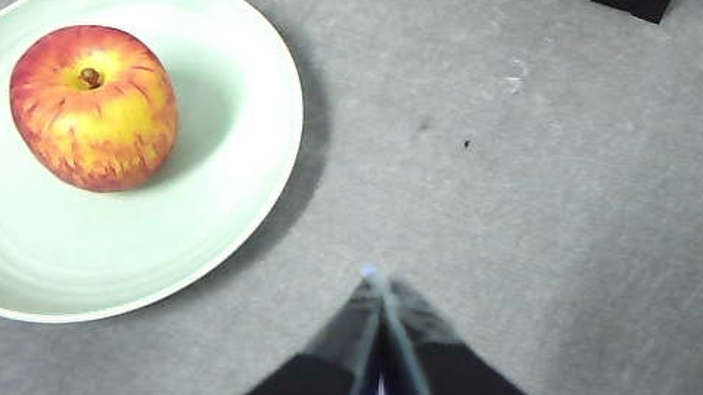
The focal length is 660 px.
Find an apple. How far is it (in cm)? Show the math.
Location: (95, 111)
Edges: (94, 25), (94, 190)
Apparent size = 190 - 25 = 165 px
True size ≈ 7.5 cm
Depth = focal length · true size / apparent size = 660 · 7.5 / 165 = 30.0 cm
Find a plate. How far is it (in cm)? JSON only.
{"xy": [25, 246], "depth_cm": 32.2}
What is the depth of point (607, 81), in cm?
36.5
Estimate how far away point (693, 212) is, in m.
0.328
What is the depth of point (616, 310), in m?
0.307
